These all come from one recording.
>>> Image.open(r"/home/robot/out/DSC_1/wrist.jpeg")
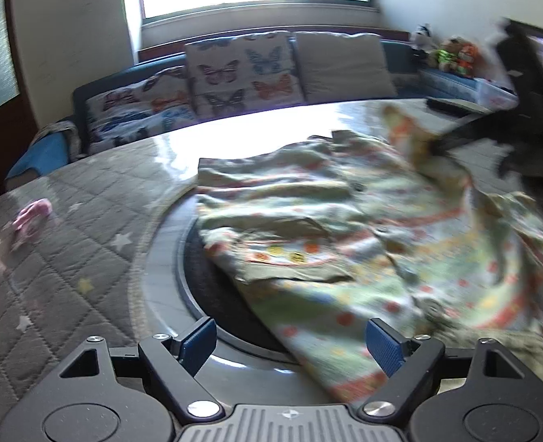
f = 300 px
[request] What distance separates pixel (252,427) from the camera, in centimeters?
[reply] 4.8 cm
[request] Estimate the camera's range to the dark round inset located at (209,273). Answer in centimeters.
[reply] 23.4 cm
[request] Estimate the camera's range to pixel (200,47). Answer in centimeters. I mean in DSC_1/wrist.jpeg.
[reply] 146.8 cm
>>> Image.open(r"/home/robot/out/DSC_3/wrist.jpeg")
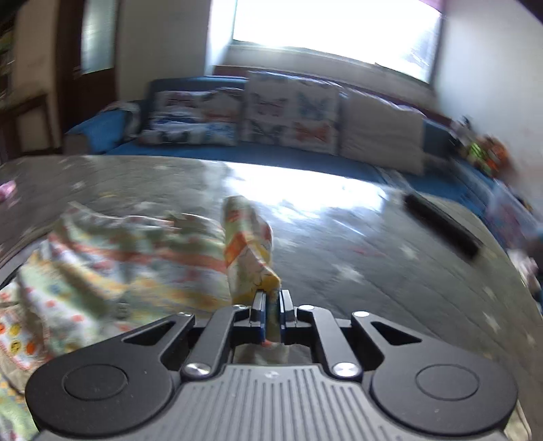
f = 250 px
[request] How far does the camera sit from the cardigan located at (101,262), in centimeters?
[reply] 19.9 cm
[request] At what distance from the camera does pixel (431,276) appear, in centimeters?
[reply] 24.4 cm
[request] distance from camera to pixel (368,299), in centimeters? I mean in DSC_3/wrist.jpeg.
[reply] 21.2 cm
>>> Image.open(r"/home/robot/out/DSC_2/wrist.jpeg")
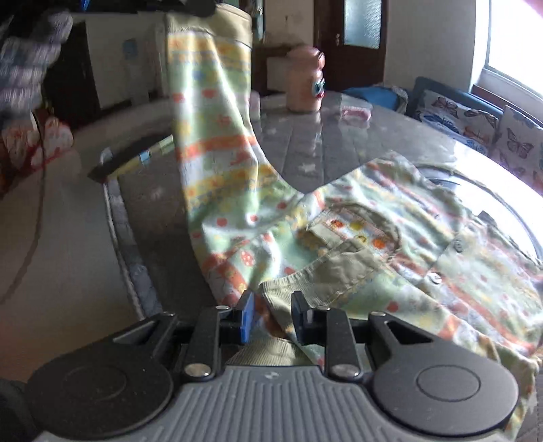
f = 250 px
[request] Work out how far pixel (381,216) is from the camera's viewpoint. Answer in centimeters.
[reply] 24.3 cm
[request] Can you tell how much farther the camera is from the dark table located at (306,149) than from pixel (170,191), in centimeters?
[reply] 7.3 cm
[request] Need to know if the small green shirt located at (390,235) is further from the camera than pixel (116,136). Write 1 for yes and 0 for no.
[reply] 0
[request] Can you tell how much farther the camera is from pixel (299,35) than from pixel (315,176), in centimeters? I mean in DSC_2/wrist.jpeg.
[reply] 180.6 cm
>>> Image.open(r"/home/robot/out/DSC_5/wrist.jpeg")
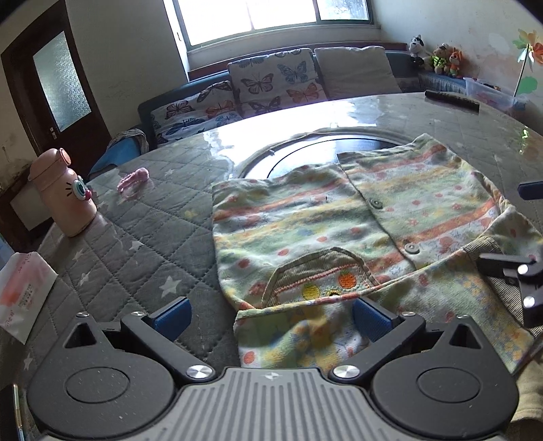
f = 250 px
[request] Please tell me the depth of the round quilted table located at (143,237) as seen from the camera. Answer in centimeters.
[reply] 28.2 cm
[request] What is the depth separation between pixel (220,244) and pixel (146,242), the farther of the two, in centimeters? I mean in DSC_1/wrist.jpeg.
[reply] 4.1 cm
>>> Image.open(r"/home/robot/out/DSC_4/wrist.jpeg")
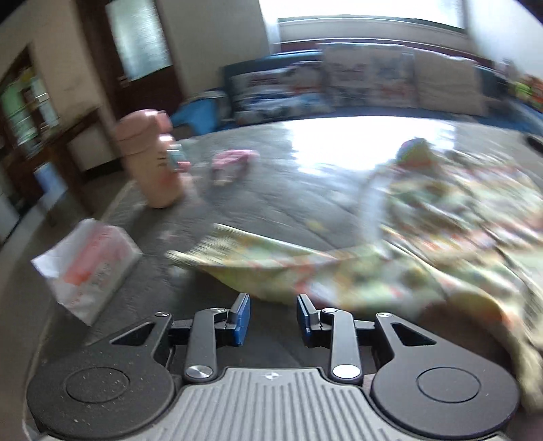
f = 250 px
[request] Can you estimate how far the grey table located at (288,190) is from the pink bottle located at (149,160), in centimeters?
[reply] 19.8 cm
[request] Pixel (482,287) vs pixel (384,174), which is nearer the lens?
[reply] pixel (482,287)
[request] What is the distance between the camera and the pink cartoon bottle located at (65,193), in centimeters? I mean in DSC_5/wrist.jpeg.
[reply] 29.5 cm
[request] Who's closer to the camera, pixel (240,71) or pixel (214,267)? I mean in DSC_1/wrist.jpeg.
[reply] pixel (214,267)
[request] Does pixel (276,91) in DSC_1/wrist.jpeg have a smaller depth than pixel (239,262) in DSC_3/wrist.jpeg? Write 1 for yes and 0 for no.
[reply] 0
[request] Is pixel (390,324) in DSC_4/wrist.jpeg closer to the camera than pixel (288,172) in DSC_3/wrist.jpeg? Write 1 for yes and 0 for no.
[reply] 1
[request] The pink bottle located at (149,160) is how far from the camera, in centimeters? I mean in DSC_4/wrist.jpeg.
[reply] 30.8 cm
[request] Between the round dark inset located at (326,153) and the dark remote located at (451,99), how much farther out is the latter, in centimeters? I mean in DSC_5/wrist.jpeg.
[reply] 12.1 cm
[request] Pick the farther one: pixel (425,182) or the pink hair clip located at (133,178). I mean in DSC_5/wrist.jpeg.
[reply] the pink hair clip located at (133,178)
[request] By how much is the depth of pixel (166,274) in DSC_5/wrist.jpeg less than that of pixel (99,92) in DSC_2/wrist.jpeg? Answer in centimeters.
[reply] 296.4 cm
